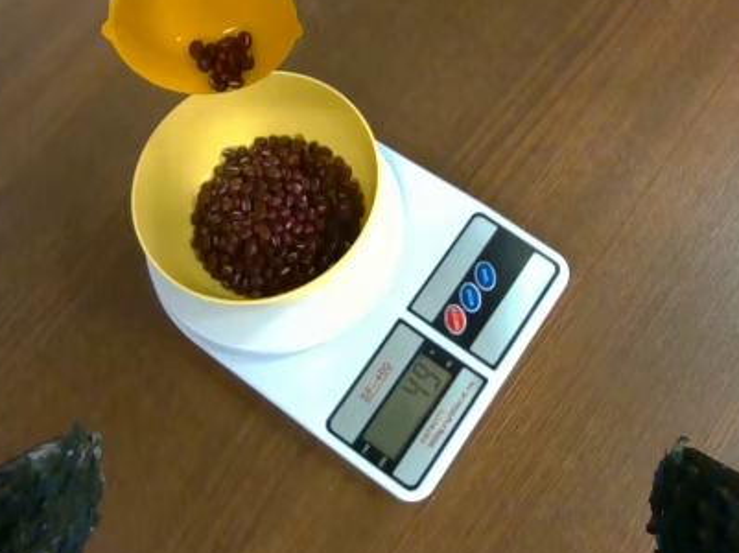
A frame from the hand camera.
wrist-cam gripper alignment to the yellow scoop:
6.2 centimeters left, then 6.2 centimeters up.
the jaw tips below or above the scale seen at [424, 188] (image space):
Below.
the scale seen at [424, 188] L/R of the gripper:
Right.
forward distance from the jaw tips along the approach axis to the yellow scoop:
15.1 centimeters.
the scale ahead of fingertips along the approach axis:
25.1 centimeters.
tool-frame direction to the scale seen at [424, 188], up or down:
Down.
